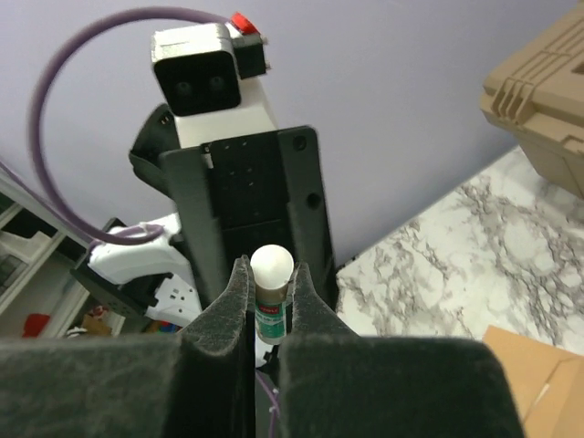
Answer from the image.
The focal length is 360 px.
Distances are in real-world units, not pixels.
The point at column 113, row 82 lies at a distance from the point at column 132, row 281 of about 36.0 centimeters.
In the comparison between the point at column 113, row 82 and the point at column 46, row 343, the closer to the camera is the point at column 46, row 343.
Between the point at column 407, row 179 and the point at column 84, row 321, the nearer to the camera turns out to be the point at column 407, row 179.
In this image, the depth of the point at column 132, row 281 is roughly 48.8 centimeters.
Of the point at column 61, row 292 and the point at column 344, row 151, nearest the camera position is the point at column 344, row 151.
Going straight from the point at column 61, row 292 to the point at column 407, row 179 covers 266.5 centimeters.
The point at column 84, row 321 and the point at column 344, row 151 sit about 221.6 centimeters from each other.
